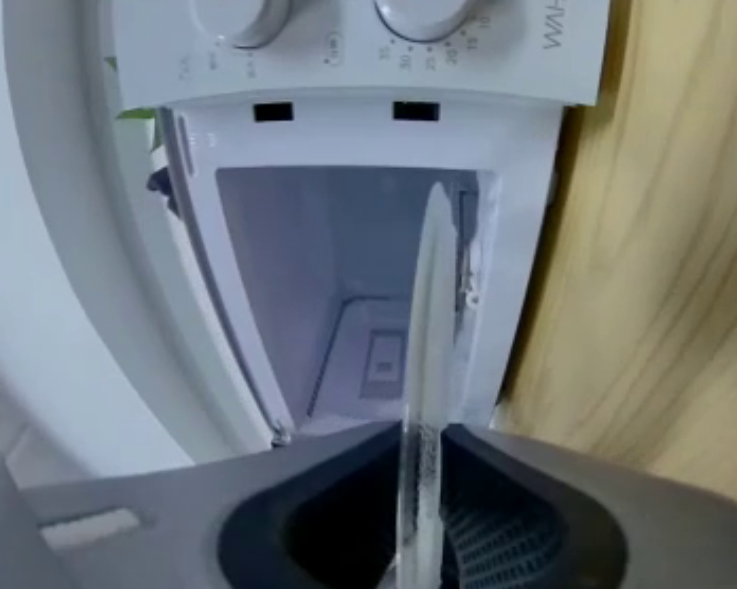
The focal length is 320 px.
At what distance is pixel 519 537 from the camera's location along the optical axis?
6.3 centimetres

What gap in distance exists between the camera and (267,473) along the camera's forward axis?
0.074 metres

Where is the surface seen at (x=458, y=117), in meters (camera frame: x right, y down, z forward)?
(0.042, -0.088, 0.141)

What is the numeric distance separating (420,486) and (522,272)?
148 millimetres

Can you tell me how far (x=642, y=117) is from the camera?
8.1 centimetres

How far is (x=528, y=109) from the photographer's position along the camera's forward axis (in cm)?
13.0

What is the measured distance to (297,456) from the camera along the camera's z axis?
0.083 metres

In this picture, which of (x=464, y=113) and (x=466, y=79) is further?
(x=464, y=113)

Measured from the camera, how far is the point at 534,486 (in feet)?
0.203

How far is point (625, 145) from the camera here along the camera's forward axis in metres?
0.095

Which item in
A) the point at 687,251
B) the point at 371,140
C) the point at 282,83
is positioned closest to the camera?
the point at 687,251

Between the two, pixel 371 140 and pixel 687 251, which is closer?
pixel 687 251

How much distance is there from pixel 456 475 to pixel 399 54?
0.504ft

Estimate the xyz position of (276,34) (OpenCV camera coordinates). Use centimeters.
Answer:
(-4.1, -10.0, 10.6)

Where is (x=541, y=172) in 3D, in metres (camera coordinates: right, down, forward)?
(0.092, -0.067, 0.149)

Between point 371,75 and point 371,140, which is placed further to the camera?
point 371,140

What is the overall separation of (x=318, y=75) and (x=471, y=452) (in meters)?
0.147

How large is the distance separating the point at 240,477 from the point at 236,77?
14.5 centimetres

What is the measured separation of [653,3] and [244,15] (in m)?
0.146

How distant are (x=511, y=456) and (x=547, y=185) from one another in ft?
0.473

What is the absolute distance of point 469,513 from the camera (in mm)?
86

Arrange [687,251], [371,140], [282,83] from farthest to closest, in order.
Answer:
[371,140] → [282,83] → [687,251]

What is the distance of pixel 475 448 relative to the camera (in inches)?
3.45
